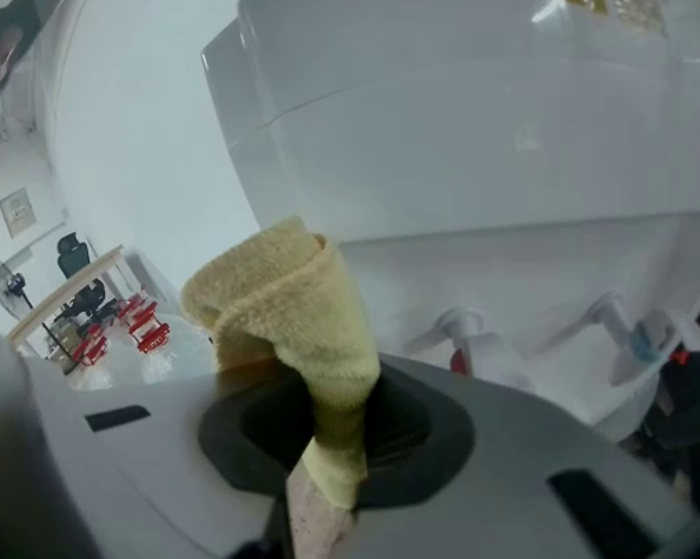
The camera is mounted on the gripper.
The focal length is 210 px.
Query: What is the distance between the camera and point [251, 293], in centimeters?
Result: 7.2
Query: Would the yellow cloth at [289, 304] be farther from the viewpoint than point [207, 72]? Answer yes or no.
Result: No.
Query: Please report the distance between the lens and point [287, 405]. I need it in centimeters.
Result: 8.0
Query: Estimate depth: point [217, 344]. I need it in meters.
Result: 0.076
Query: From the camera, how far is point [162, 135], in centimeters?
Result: 35.5
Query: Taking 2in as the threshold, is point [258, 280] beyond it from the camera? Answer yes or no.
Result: Yes.
